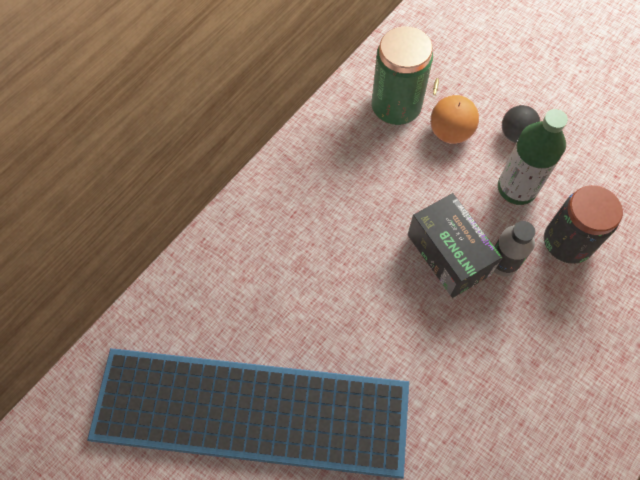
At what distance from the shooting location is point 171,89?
3.892ft

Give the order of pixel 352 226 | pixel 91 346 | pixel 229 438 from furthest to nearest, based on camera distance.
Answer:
pixel 352 226 > pixel 91 346 > pixel 229 438

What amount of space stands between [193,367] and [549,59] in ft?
2.666

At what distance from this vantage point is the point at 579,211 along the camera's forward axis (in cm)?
89.7

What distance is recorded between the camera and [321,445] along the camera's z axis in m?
0.871

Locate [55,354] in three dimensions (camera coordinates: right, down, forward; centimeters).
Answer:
(-57.8, 25.0, 140.7)

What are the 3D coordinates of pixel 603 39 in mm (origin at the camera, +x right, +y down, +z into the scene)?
(515, -365, 1170)

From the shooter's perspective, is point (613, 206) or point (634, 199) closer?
point (613, 206)

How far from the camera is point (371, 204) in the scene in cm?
103.8

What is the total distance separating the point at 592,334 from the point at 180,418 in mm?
606

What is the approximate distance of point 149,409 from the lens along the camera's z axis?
0.893m

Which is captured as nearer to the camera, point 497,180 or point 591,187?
point 591,187

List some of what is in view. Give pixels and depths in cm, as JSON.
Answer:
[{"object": "box", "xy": [453, 245], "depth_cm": 92.7}, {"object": "keyboard", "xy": [253, 412], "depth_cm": 89.0}]

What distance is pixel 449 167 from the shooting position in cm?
106.4

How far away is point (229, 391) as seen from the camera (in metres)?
0.902

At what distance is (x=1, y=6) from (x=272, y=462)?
2.227 feet

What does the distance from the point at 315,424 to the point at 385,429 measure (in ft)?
0.314

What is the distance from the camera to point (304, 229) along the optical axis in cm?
102.1
